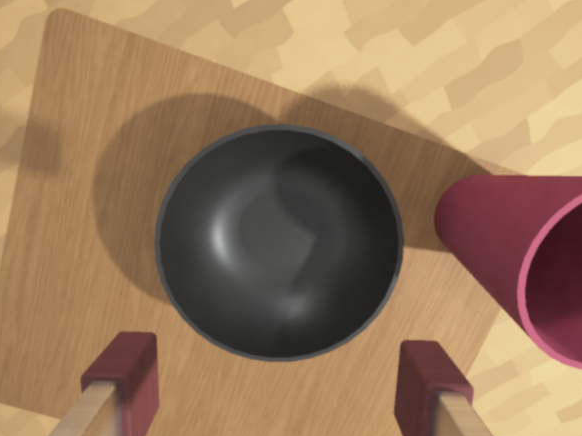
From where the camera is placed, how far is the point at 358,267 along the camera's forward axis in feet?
0.799

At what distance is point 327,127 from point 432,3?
97mm

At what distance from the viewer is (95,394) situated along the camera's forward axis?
0.251 feet

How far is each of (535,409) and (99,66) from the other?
404 mm

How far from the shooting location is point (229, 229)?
9.88 inches

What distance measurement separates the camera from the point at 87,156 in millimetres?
241

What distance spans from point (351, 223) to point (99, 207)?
171 mm

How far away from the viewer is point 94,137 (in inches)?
9.40

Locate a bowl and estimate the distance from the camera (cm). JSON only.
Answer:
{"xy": [279, 243], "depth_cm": 25.5}

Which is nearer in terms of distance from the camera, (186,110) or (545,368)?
(186,110)

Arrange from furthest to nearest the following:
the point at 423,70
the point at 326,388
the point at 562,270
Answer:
the point at 326,388
the point at 423,70
the point at 562,270

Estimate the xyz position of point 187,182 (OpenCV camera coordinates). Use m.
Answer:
(-0.059, -0.020, 0.210)

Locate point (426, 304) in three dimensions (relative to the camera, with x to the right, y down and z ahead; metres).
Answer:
(0.099, 0.063, 0.274)

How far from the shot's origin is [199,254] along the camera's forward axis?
240 millimetres

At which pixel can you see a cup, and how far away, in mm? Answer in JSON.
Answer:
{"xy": [560, 267], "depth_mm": 216}

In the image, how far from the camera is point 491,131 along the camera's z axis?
0.810 feet

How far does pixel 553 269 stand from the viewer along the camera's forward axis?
218 mm

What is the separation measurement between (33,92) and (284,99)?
0.524 ft
